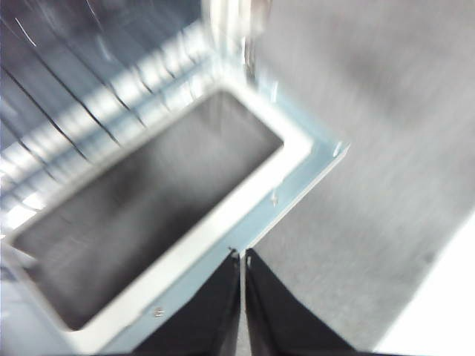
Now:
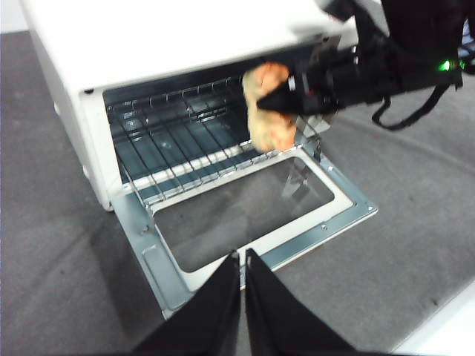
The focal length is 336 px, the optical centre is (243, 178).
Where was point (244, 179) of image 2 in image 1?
[155, 142]
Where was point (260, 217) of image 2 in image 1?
[187, 194]
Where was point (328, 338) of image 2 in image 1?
on the gripper
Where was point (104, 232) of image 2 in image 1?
out of view
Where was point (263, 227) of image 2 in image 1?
[192, 208]
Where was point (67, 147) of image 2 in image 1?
out of view
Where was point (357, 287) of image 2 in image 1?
[329, 263]
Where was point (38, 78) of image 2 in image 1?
out of view
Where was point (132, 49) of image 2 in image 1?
out of view
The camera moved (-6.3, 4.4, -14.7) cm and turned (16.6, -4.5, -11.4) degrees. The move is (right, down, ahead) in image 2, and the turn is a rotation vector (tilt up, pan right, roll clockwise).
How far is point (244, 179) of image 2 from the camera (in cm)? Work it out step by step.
Same point in image 1: (155, 142)
Lens distortion: small
Corrected for the turn = (155, 142) rotated by (-16.6, 4.5, 11.4) degrees = (181, 225)
Parallax in x = 181 - 244 = -63 px
Pixels from centre = 181 - 243 = -62 px
Depth = (focal length * move right - pixels from centre * move ahead) / parallax = (336 * (-6.3) - (-62) * (-14.7)) / (-63) = (-2116.8 - 911.4) / (-63) = -3028.2 / (-63) = 48.1 cm
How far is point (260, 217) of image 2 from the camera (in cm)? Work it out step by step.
Same point in image 1: (187, 194)
Lens distortion: small
Corrected for the turn = (187, 194) rotated by (-16.6, 4.5, 11.4) degrees = (199, 285)
Parallax in y = 285 - 217 = 68 px
Pixels from centre = 285 - 178 = 107 px
Depth = (focal length * move down - pixels from centre * move ahead) / parallax = (336 * 4.4 - 107 * (-14.7)) / 68 = (1478.4 - (-1572.9)) / 68 = 3051.3 / 68 = 44.9 cm
